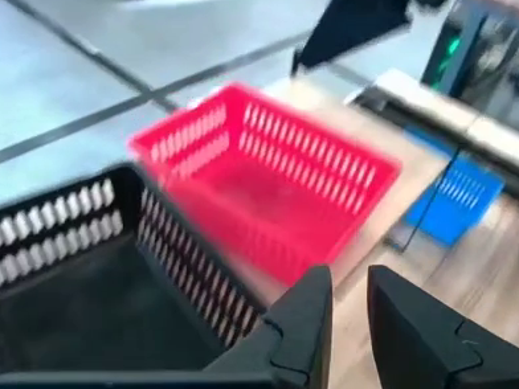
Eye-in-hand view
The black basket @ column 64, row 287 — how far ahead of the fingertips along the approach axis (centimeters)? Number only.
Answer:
12.9
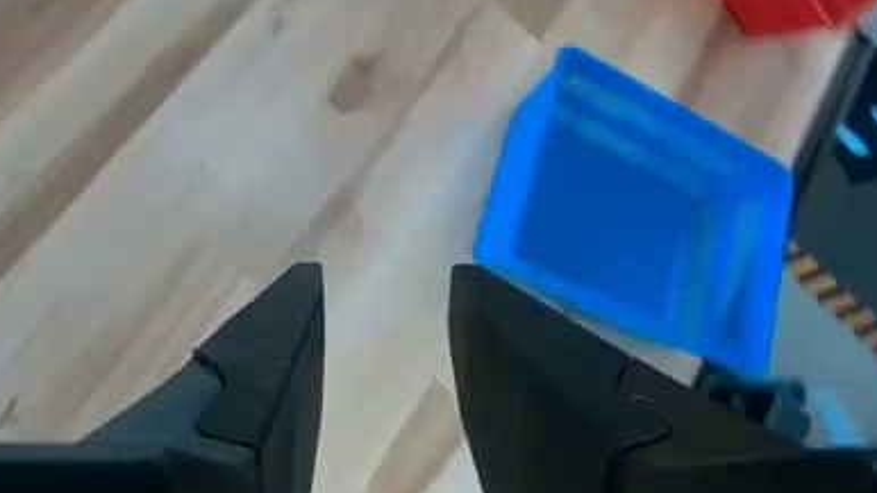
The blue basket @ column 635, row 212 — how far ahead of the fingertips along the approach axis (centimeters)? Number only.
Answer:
28.6
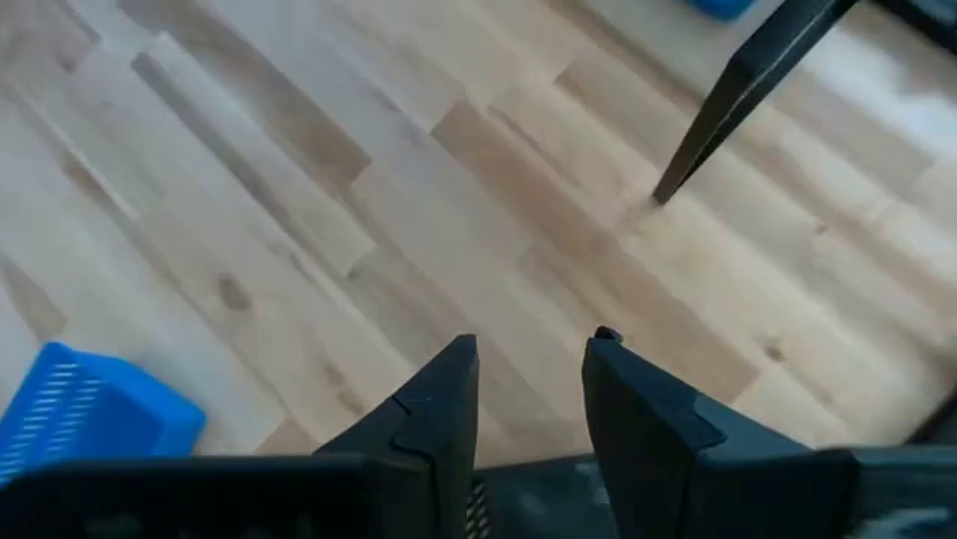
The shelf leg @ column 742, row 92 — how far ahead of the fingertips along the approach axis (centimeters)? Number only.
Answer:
9.5
